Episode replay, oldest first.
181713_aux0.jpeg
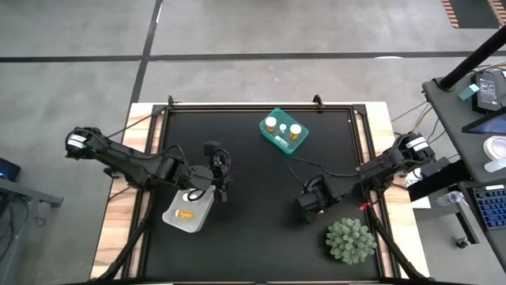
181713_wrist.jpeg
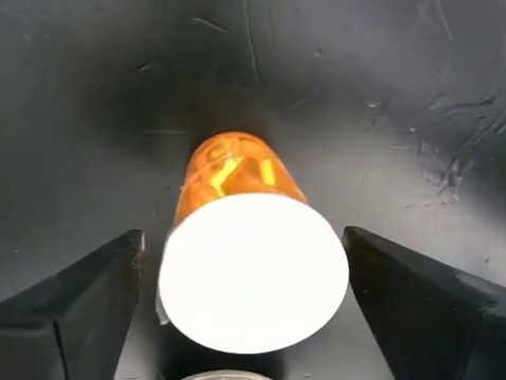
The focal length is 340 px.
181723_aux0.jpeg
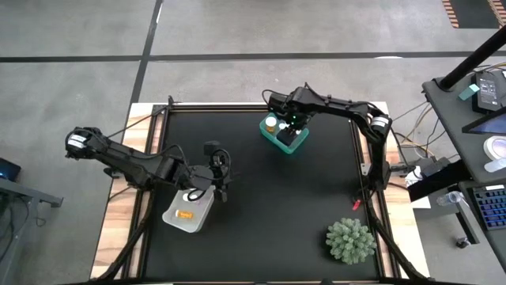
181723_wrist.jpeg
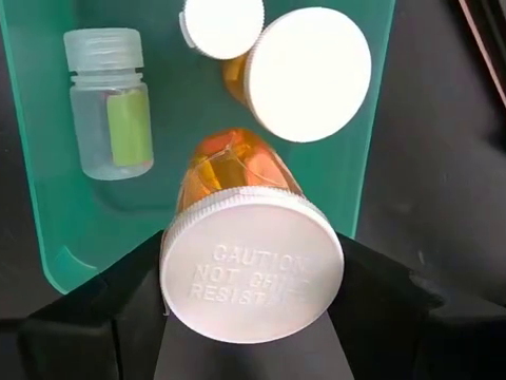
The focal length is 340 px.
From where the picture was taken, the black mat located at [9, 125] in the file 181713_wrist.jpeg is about 119 millimeters away.
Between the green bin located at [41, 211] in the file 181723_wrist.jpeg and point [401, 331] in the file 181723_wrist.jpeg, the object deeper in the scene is the green bin located at [41, 211] in the file 181723_wrist.jpeg.
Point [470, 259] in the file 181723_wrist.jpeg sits 289 millimeters from the camera.
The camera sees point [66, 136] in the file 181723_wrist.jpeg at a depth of 144 millimeters.
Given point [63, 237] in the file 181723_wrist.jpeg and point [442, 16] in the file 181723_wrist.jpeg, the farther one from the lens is point [442, 16] in the file 181723_wrist.jpeg.
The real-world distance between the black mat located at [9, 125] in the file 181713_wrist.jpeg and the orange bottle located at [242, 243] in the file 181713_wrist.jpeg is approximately 102 millimeters.
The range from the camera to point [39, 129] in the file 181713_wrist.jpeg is 122 millimeters.
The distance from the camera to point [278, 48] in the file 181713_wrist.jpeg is 126 millimeters.
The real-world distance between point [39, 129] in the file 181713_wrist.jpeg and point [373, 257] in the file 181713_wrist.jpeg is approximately 123 millimeters.
